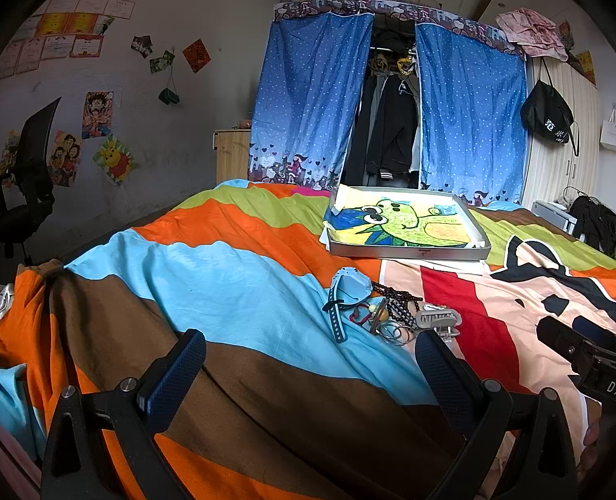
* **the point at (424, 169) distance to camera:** 117 cm
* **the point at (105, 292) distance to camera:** 26 cm
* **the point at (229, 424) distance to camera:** 15 cm
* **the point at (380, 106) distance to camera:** 114 cm
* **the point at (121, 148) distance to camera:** 145 cm
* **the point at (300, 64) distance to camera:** 115 cm
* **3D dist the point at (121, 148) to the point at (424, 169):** 217 cm
